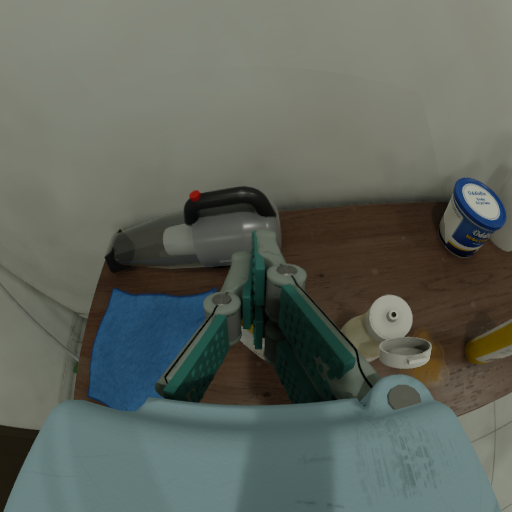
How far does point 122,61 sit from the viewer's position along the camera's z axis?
0.225 m

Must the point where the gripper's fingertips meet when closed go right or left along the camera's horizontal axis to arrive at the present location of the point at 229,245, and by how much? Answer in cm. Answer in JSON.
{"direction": "left", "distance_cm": 3.8}

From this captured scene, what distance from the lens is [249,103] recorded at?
30.3cm

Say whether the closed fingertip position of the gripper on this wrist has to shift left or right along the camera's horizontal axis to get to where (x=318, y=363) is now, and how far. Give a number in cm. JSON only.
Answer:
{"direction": "right", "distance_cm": 1.8}

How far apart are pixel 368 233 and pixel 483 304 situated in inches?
10.48

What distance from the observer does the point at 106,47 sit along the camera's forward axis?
19.9 cm

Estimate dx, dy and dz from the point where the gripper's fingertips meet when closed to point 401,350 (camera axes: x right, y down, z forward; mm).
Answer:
(110, 59, 18)

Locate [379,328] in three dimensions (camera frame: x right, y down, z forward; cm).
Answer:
(9.6, 5.7, 16.6)

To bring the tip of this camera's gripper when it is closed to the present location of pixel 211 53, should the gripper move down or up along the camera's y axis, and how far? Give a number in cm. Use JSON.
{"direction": "up", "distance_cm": 27.7}

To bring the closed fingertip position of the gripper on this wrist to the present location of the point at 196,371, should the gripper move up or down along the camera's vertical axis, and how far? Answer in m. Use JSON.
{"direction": "down", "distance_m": 0.022}

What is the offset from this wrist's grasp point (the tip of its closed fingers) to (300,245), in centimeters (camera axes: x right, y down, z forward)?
(8.1, -3.1, 29.8)

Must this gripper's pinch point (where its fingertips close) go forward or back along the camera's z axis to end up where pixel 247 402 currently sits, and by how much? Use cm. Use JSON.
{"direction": "forward", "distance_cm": 17.4}

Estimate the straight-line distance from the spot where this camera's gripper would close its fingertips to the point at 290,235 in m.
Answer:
0.324

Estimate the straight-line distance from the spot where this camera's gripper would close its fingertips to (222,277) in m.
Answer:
0.300

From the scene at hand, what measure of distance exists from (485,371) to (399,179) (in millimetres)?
391

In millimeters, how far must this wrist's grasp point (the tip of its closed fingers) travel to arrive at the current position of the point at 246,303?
33

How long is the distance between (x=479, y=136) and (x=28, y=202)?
1.071 metres

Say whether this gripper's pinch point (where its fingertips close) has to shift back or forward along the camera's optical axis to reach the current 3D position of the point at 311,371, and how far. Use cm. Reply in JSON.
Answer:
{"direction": "back", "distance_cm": 6.8}

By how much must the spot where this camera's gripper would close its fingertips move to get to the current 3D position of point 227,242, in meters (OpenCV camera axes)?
(-0.040, -0.032, 0.222)

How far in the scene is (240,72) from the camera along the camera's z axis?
0.855ft
